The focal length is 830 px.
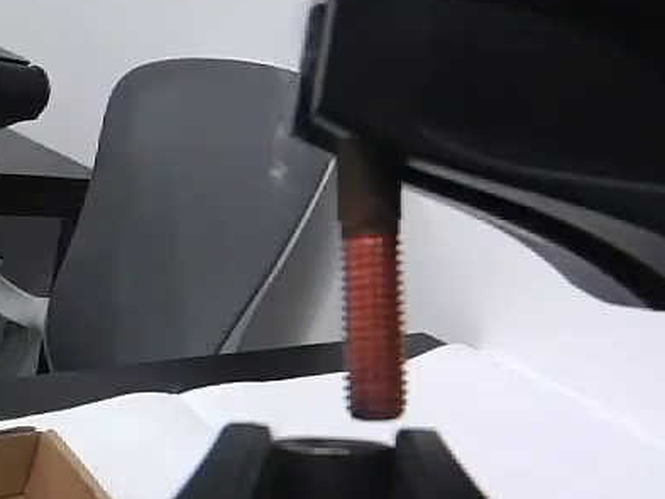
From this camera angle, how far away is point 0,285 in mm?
1285

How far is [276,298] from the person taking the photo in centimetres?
115.3

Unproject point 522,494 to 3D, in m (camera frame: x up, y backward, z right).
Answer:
(-0.177, -0.603, 0.136)

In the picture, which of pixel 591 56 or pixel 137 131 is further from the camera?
pixel 137 131

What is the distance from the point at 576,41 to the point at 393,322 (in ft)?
0.149

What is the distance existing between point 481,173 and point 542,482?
56.6 centimetres

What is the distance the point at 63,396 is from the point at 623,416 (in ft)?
1.686

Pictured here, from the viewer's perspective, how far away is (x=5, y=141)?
1.598m

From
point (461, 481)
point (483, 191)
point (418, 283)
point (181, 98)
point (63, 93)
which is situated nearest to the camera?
point (461, 481)

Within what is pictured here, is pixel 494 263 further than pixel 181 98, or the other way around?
pixel 181 98

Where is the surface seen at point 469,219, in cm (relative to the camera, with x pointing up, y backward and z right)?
(3.4, -92.8, 15.2)

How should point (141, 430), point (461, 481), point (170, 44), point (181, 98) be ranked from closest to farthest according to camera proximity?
point (461, 481), point (141, 430), point (181, 98), point (170, 44)

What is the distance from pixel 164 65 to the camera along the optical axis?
1.246 m

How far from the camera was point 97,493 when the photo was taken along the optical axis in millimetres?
420

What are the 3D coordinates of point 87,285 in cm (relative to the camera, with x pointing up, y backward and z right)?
(-5.2, -121.0, -35.7)

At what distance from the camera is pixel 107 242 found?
1194mm

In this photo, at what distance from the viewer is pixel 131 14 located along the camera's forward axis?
142.6 centimetres

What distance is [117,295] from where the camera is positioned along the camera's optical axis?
3.791ft

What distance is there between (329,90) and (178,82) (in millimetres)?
1128

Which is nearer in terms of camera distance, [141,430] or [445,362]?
[141,430]

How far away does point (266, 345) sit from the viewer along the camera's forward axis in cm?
117.7

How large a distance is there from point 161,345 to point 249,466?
99.1 centimetres
